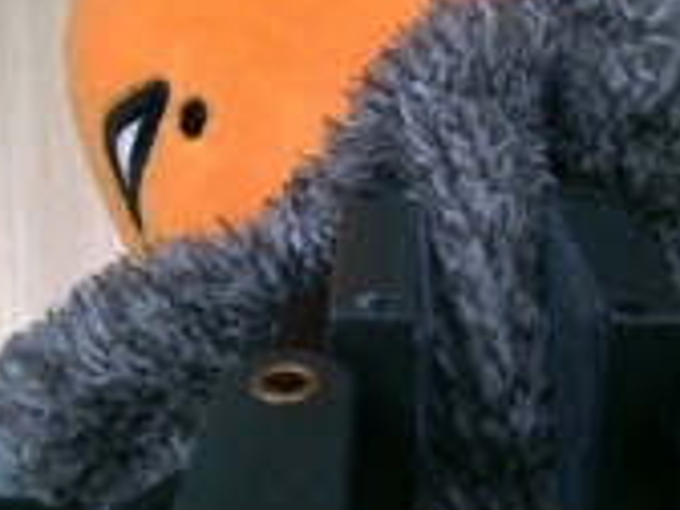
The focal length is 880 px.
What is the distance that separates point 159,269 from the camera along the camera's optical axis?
3.75 inches

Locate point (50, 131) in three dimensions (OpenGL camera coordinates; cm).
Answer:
(-8.2, 3.6, -25.2)

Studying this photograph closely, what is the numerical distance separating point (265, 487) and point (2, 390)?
0.149 ft

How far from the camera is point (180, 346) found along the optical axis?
0.093 m

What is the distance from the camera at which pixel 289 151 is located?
126 millimetres

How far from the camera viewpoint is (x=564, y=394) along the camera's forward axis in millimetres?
81

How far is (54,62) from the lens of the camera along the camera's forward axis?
26.6 centimetres

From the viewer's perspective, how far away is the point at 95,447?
9.5 centimetres

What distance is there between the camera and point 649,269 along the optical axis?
7.7 cm

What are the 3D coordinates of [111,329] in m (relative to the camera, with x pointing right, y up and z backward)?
(-0.023, -0.008, -0.093)

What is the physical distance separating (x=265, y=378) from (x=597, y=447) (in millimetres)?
29

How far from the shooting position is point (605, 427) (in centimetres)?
7.5

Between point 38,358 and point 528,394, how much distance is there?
0.163ft

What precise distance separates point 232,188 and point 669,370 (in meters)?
0.076

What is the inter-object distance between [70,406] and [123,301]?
0.012 meters

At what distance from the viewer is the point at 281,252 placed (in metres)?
0.096

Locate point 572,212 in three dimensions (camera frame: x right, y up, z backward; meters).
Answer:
(0.023, 0.004, -0.086)

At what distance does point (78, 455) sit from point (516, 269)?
0.049 m
